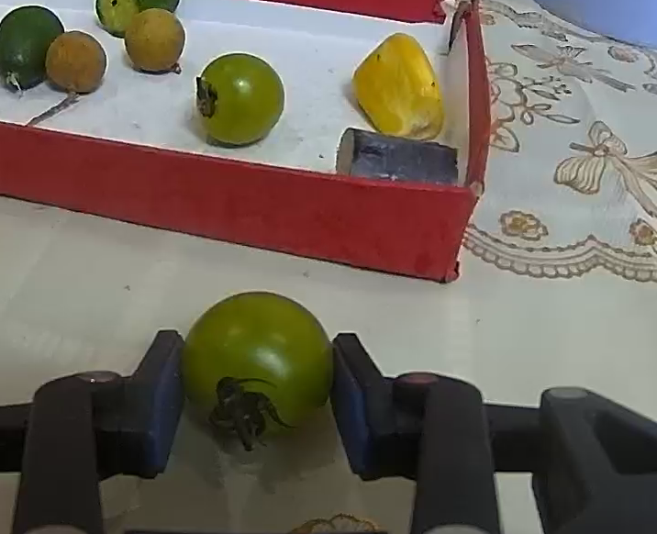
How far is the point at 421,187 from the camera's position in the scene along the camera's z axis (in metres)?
0.193

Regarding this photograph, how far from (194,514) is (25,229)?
0.119 m

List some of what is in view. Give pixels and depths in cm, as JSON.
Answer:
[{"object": "red tray", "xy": [113, 187], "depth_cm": 20.8}, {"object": "green tomato", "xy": [257, 366], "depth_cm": 12.1}]

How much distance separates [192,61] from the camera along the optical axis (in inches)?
12.41

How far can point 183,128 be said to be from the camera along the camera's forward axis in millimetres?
271

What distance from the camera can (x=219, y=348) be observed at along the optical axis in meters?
0.123

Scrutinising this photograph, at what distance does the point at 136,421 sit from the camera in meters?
0.091

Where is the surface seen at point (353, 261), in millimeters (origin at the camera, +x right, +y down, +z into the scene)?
(8, -2, 214)

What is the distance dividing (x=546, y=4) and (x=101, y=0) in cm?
32.3

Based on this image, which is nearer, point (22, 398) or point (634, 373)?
point (22, 398)

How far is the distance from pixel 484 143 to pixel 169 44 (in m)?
0.155

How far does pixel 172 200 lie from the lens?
0.208 meters

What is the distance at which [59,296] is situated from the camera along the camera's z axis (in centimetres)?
19.1

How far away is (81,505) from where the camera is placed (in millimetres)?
65

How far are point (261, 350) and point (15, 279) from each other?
110 mm

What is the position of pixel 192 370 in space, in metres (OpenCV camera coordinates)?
(-0.025, 0.019, 0.125)

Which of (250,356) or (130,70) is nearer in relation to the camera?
(250,356)

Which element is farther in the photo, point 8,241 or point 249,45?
point 249,45
